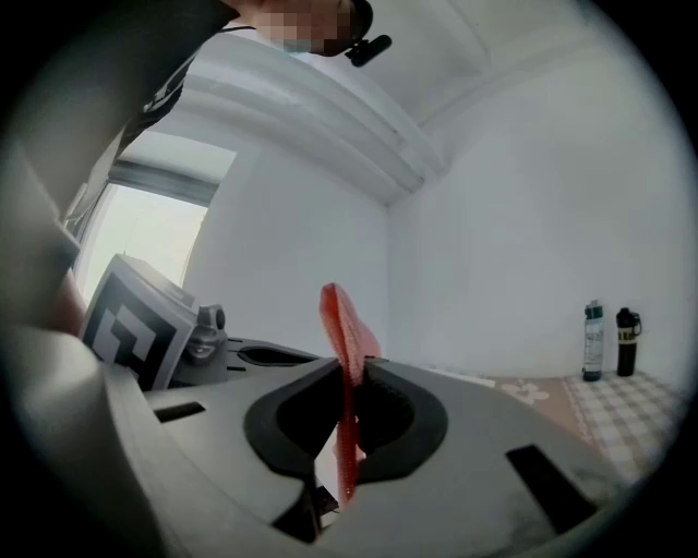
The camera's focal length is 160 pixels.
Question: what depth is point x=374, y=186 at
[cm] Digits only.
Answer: 108.5

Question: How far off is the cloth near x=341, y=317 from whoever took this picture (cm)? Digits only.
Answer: 10.5

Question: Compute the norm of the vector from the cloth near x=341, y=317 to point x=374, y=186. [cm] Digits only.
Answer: 119.2

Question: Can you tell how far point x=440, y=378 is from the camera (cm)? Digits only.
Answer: 6.7

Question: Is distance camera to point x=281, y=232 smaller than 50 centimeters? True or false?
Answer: False

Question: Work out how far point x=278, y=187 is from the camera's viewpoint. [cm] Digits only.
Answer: 74.8

